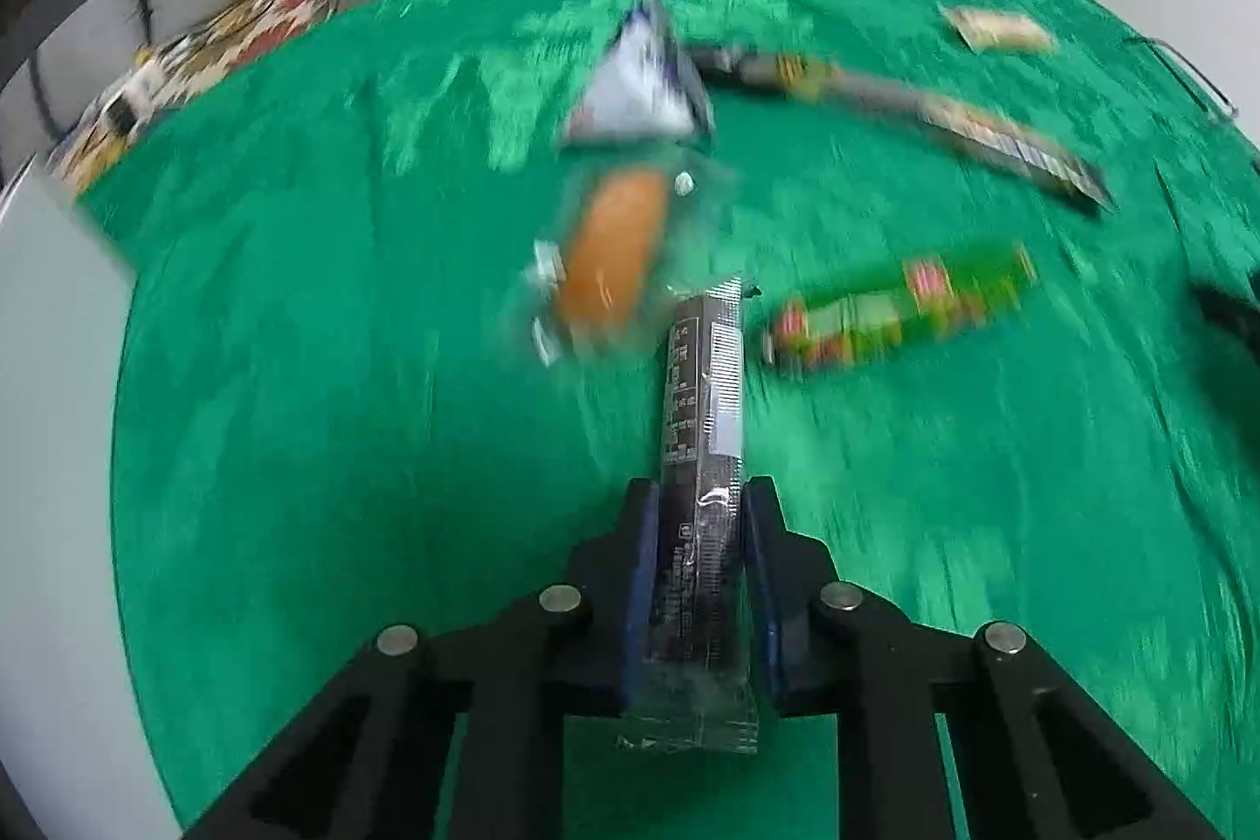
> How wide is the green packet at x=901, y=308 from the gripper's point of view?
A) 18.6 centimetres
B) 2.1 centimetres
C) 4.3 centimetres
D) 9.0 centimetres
B
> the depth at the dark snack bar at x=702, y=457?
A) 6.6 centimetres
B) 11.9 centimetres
B
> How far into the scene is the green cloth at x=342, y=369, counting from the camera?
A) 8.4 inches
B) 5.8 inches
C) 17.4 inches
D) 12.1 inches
B
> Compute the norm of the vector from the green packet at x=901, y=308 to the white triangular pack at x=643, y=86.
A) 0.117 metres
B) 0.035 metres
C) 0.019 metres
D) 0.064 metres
A
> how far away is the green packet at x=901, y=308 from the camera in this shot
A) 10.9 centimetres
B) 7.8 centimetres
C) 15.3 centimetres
C
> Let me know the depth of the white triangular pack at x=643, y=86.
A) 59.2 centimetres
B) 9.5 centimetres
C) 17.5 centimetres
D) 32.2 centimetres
C
